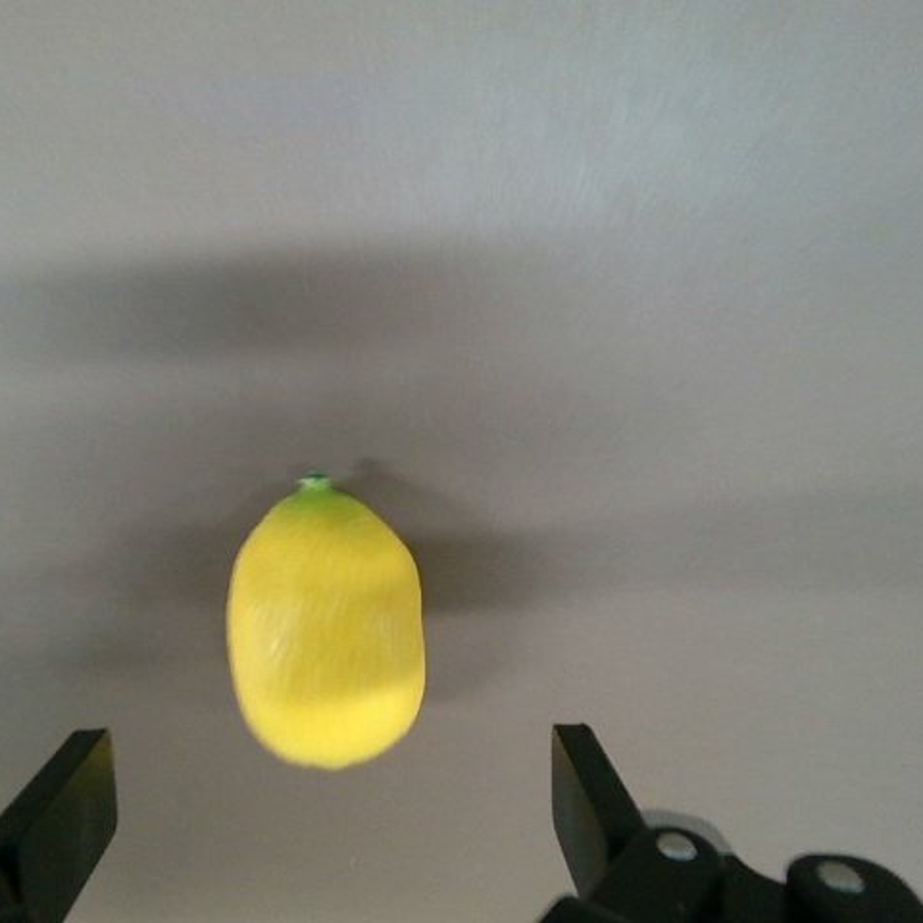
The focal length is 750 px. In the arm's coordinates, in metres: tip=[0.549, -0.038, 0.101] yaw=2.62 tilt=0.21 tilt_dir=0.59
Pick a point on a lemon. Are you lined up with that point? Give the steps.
Lemon: pixel (327, 627)
Going straight down, the gripper lands at: (361, 618)
Offset right in the image ≈ -0.009 m
Offset up in the image ≈ -0.002 m
Image right, in the arm's axes = (cos(yaw), sin(yaw)) = (cos(2.62), sin(2.62)) = (-0.867, 0.498)
Image up, in the arm's axes = (-sin(yaw), cos(yaw)) = (-0.498, -0.867)
Move = offset right × image right + offset up × image up = -0.009 × (-0.867, 0.498) + (-0.002) × (-0.498, -0.867) = (0.009, -0.003) m
Target = tip + move = (0.549, -0.038) + (0.009, -0.003) = (0.558, -0.041) m
Distance to move = √(0.009² + (-0.003)²) = 0.009 m
Lined up (within 0.02 m)? 0.009 < 0.02, so yes
